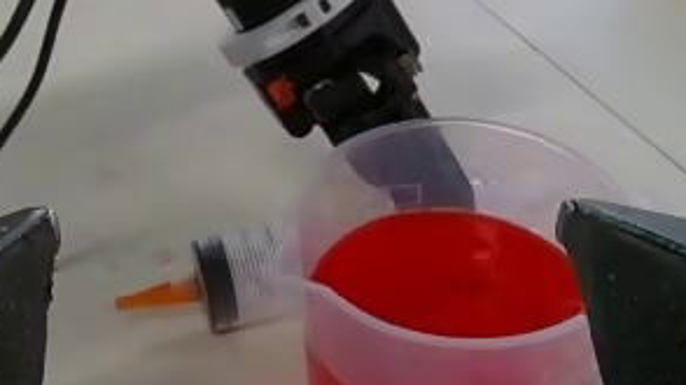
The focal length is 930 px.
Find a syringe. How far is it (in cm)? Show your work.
Position in the image: (236, 264)
Edges: (191, 243), (213, 329)
Size in pixels = sqrt((213 - 191)^2 + (329 - 243)^2) = 89 px
Actual size ≈ 3.6 cm
Depth = focal length * actual size / size in pixels = 930 * 3.6 / 89 = 37.6 cm
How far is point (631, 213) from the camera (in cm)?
9.3
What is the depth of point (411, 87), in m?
0.344
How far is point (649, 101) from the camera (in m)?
0.475
